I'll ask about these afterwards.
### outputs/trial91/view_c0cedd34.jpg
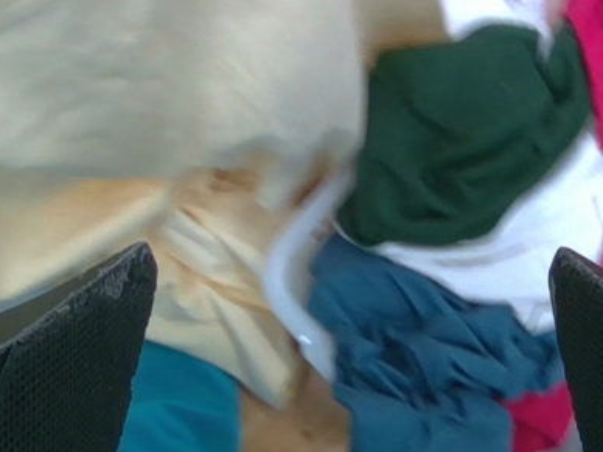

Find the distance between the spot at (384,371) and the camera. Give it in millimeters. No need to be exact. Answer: 371 millimetres
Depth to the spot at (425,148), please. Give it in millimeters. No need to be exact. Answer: 375 millimetres
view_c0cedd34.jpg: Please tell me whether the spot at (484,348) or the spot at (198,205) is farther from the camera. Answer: The spot at (198,205)
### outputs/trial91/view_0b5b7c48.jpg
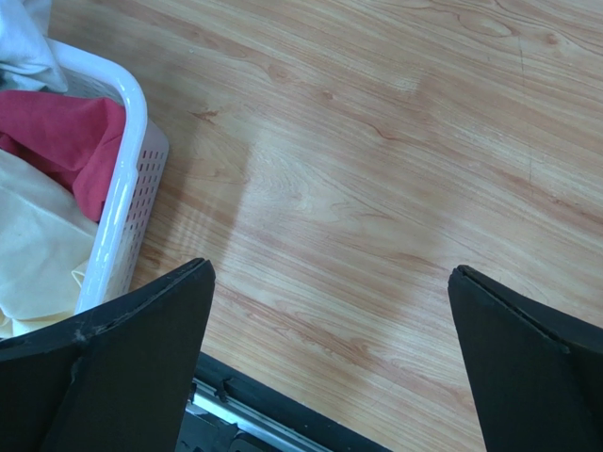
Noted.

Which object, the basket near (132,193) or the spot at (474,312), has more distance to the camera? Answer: The basket near (132,193)
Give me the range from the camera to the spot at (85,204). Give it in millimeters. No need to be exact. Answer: 292 millimetres
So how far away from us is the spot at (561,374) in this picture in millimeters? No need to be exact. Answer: 71 millimetres
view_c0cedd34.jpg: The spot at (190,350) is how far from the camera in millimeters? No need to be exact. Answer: 508 millimetres
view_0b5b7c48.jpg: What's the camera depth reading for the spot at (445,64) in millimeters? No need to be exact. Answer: 322 millimetres
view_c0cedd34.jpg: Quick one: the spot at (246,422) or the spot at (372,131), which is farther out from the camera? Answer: The spot at (246,422)
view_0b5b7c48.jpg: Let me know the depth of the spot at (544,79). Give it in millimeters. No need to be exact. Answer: 305 millimetres
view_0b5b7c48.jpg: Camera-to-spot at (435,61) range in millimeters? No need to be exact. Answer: 324 millimetres
